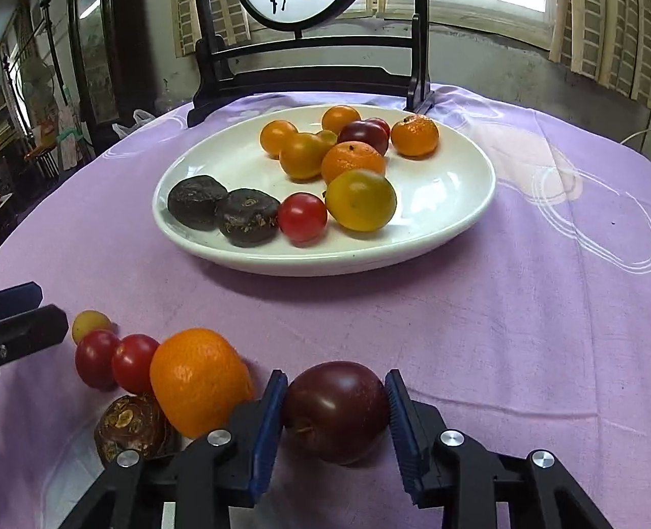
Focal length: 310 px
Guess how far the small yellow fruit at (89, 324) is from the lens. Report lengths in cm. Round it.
14
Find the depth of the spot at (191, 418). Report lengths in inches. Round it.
4
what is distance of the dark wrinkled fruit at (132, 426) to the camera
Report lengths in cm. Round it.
10
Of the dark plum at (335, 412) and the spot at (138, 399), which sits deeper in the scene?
spot at (138, 399)
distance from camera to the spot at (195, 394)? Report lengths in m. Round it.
0.10
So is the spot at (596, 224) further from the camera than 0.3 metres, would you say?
No
